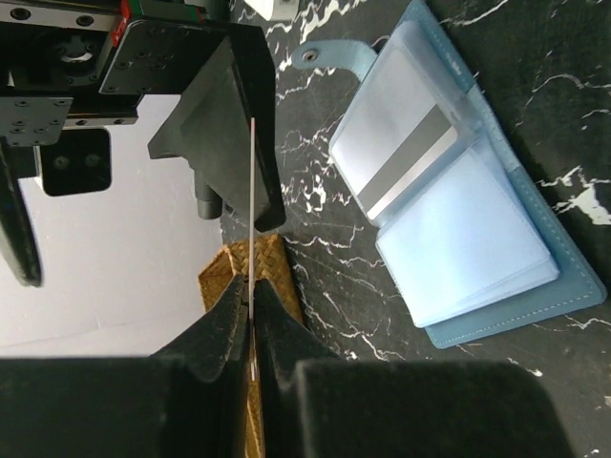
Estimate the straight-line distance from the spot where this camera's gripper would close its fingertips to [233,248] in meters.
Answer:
0.275

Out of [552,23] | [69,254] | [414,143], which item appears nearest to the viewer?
[552,23]

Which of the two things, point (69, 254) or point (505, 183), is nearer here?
point (505, 183)

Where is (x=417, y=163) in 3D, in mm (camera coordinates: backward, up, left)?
(-214, 33, -55)

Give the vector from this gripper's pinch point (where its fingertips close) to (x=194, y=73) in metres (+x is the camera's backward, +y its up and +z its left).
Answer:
(-0.029, 0.087, 0.029)

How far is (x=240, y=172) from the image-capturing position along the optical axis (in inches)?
6.25

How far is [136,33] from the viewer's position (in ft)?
0.461

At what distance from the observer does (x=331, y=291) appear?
1.184 ft

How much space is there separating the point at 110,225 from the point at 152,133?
6.47 inches

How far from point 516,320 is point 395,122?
108 millimetres

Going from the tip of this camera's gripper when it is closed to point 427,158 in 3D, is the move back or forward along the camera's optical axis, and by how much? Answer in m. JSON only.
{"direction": "forward", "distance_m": 0.060}

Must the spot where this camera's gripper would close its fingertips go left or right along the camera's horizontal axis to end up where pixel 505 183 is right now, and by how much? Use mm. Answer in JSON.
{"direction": "right", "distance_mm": 100}

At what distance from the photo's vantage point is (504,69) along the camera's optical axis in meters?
0.180

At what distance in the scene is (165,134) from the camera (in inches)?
8.10

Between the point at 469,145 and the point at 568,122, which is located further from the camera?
the point at 469,145

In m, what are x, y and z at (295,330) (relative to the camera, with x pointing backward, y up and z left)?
(-0.091, -0.022, 0.002)

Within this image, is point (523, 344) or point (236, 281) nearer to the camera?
point (236, 281)

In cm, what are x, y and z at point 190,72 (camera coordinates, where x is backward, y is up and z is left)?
(-17.5, 6.8, 5.0)

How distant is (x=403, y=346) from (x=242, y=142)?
187 mm

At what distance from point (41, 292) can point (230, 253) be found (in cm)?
39.9

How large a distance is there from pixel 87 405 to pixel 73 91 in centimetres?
17.8

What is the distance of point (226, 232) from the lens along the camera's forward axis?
2.212 ft

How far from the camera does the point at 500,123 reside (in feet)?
0.610

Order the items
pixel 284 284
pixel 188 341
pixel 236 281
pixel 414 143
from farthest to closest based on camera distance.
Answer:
pixel 284 284, pixel 414 143, pixel 236 281, pixel 188 341

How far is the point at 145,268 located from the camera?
0.670 metres

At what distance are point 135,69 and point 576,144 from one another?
0.169 m

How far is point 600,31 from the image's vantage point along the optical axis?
0.148 m
